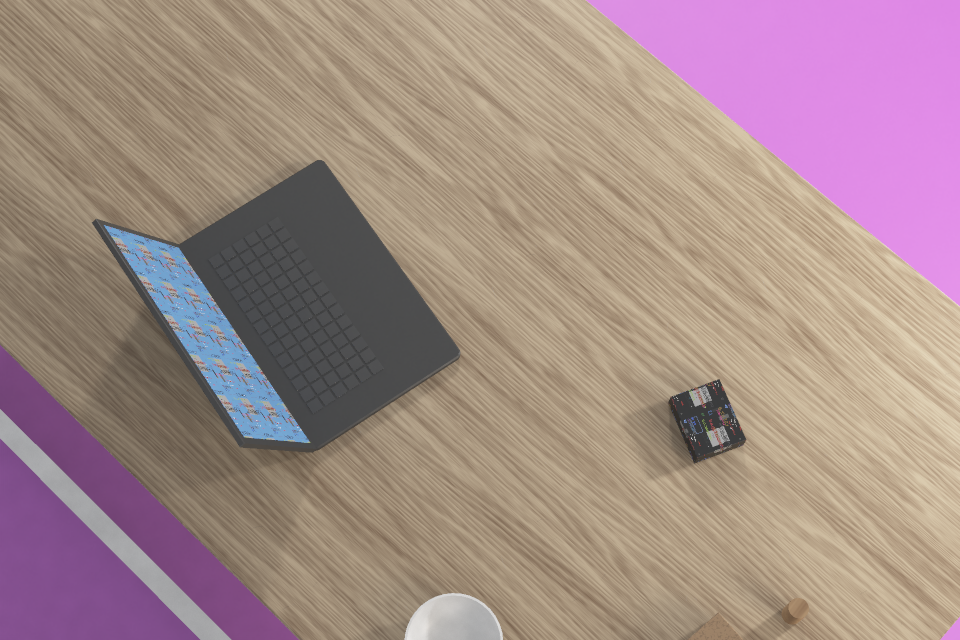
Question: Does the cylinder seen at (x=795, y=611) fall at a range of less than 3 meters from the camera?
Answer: Yep.

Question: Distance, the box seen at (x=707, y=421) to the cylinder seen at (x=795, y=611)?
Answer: 0.27 meters.

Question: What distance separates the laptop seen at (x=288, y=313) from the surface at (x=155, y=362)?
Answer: 0.19 meters.

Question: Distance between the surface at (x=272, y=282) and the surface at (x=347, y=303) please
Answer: 0.11 meters.

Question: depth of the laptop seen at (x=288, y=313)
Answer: 2.23 meters.

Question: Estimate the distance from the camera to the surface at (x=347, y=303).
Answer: 2.24 meters.

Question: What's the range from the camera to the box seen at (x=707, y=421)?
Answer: 2.17 meters.

